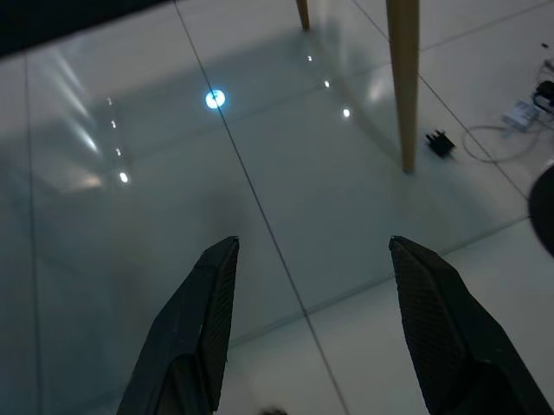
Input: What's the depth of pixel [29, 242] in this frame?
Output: 82.7 centimeters
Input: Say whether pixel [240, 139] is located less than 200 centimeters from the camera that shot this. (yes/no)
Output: yes
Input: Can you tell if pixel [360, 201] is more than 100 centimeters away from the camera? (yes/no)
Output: no
